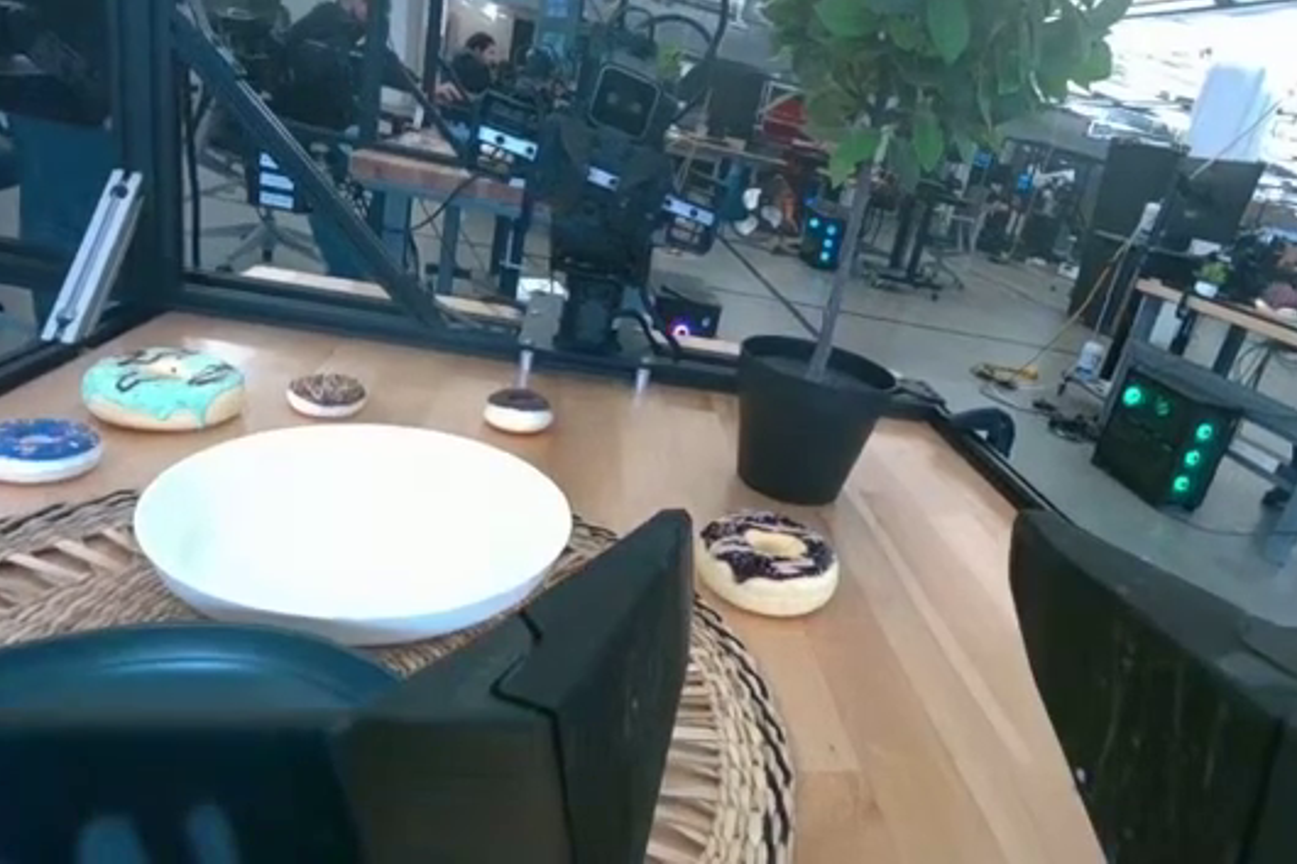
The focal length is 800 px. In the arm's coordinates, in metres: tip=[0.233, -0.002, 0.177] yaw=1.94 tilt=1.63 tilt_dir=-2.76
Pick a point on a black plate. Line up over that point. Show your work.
Black plate: pixel (162, 669)
Where the gripper would land: below the picture
Offset right in the picture: about -0.191 m
Offset up in the picture: about 0.138 m
Picture right, in the arm's axes = (cos(yaw), sin(yaw)) = (cos(1.94), sin(1.94)) = (-0.361, 0.933)
Picture up, in the arm's axes = (-sin(yaw), cos(yaw)) = (-0.933, -0.361)
Move = offset right * picture right + offset up * picture up = -0.191 * (-0.361, 0.933) + 0.138 * (-0.933, -0.361) = (-0.060, -0.228) m
Goal = tip + move = (0.233, -0.002) + (-0.060, -0.228) = (0.173, -0.230) m
Length of the move = sqrt((-0.060)^2 + (-0.228)^2) = 0.236 m
Lined up to begin with (within 0.02 m)? 0.236 >= 0.02, so no
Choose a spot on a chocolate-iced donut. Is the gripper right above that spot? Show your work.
Chocolate-iced donut: pixel (767, 561)
Where the gripper would land: below the picture
Offset right in the picture: about 0.025 m
Offset up in the picture: about 0.306 m
Picture right, in the arm's axes = (cos(yaw), sin(yaw)) = (cos(1.94), sin(1.94)) = (-0.361, 0.933)
Picture up, in the arm's axes = (-sin(yaw), cos(yaw)) = (-0.933, -0.361)
Move = offset right * picture right + offset up * picture up = 0.025 * (-0.361, 0.933) + 0.306 * (-0.933, -0.361) = (-0.295, -0.087) m
Goal = tip + move = (0.233, -0.002) + (-0.295, -0.087) = (-0.062, -0.089) m
Length of the move = sqrt((-0.295)^2 + (-0.087)^2) = 0.308 m
Lined up (within 0.02 m)? 0.308 >= 0.02, so no
